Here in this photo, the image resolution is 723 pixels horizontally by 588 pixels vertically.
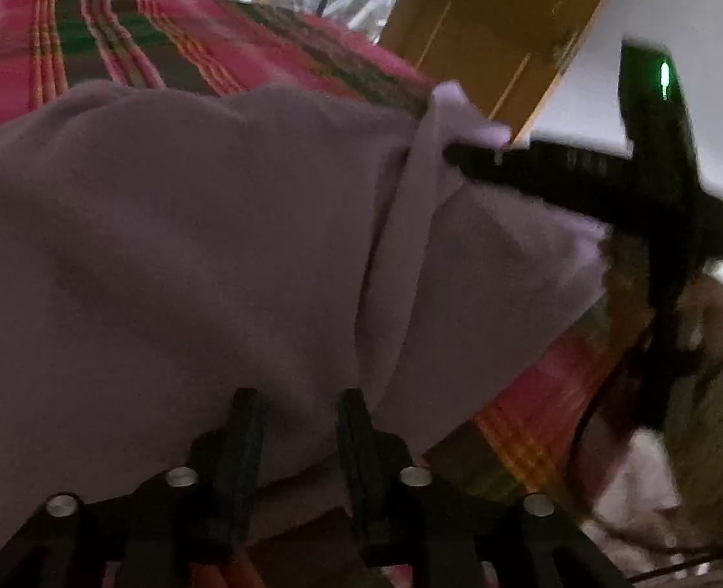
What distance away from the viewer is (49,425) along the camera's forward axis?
0.277 ft

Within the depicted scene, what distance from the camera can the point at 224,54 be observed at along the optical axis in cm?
32.4

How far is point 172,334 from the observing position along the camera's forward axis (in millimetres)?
116

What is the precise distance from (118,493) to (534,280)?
0.267m

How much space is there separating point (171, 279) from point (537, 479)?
179 mm

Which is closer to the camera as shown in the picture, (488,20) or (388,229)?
(388,229)

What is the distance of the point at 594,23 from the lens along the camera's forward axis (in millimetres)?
968

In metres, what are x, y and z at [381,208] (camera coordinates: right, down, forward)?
(0.011, -0.044, 0.208)

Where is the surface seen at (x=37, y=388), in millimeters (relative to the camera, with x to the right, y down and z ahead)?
(-93, 28, 86)

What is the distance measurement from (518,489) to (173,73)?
0.363m

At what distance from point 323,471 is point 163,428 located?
55mm

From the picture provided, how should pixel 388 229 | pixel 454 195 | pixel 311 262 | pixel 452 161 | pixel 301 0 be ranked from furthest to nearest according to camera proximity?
pixel 301 0
pixel 454 195
pixel 452 161
pixel 388 229
pixel 311 262

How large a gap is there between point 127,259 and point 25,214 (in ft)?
0.142

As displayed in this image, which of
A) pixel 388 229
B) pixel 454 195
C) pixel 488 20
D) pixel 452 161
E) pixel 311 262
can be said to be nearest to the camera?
pixel 311 262

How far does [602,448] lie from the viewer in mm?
197

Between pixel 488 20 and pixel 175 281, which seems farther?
pixel 488 20

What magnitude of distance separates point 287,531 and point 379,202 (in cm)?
16.2

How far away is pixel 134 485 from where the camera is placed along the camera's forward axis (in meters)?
0.091

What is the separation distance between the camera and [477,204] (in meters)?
0.291

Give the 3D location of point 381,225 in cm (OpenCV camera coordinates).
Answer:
(1.1, -3.5, 20.1)

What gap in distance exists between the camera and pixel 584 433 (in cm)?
19.8

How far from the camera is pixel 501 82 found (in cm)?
131.9
